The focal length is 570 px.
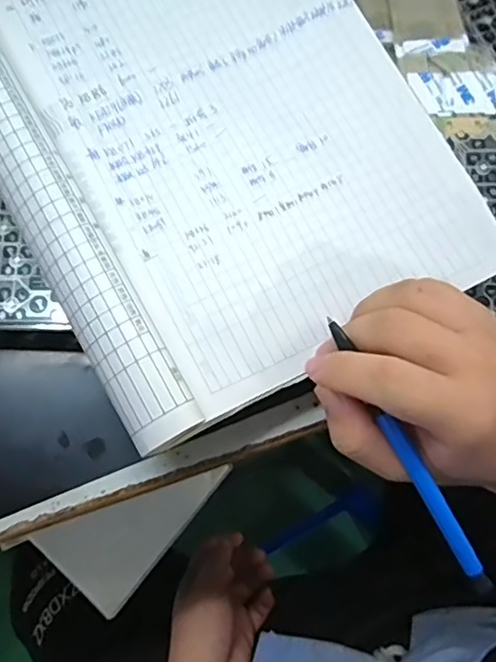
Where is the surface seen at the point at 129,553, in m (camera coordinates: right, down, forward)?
(-0.094, 0.174, 0.456)

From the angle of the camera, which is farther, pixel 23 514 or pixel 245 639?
pixel 245 639

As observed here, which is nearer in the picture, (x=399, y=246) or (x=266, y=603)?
(x=399, y=246)

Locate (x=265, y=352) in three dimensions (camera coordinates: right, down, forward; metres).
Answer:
(0.008, 0.010, 0.289)

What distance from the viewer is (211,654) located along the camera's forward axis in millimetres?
466

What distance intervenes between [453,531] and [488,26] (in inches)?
13.06

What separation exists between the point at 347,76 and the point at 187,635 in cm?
42.3

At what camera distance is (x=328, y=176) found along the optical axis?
31.5 centimetres

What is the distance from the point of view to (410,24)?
34.8cm

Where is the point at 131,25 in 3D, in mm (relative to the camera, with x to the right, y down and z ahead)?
(-70, -183, 333)

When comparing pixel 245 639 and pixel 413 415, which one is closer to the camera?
pixel 413 415

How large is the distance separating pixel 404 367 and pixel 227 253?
0.108m

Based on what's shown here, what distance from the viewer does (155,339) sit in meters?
0.260

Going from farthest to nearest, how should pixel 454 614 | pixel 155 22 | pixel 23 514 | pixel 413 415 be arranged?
pixel 454 614
pixel 155 22
pixel 23 514
pixel 413 415

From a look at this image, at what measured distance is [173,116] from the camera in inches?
12.48

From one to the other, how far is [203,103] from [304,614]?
48.5cm

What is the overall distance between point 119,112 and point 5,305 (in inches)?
4.91

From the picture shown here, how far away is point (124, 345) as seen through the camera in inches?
10.14

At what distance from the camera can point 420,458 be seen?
10.50 inches

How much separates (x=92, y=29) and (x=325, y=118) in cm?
14.9

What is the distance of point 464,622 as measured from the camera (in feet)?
1.530

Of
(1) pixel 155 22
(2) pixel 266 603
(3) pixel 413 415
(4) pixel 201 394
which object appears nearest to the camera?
(3) pixel 413 415

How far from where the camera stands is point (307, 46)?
0.333 metres
